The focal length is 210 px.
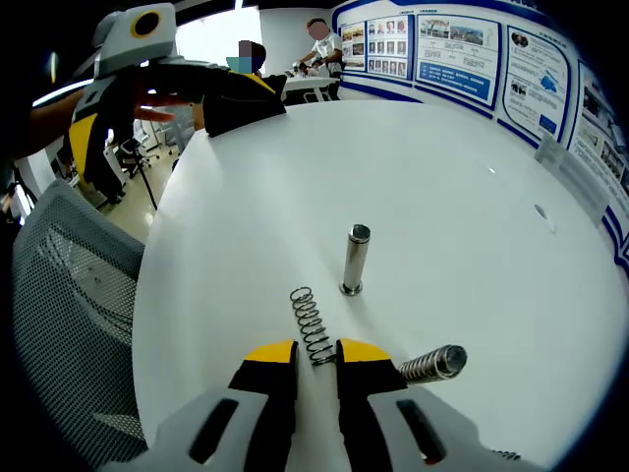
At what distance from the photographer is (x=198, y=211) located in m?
0.219

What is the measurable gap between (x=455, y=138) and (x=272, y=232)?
1.637 ft

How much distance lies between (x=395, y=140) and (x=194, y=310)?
15.82 inches

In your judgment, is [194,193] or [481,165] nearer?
[194,193]

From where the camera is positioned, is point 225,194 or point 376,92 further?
point 376,92

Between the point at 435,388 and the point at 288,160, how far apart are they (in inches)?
12.28

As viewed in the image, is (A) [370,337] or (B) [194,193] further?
(B) [194,193]

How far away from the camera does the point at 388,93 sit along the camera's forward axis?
2.453 meters

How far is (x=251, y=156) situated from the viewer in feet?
1.013

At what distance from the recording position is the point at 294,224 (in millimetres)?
194

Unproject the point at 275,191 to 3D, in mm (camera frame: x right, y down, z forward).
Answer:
(-50, -60, 233)

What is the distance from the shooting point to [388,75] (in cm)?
222.2

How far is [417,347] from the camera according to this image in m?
0.114

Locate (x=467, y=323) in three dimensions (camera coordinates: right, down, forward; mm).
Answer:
(112, 60, 119)

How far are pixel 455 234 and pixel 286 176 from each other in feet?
0.688

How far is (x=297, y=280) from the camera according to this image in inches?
6.04

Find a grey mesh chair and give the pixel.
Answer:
(68, 296)

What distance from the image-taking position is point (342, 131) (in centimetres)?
36.7
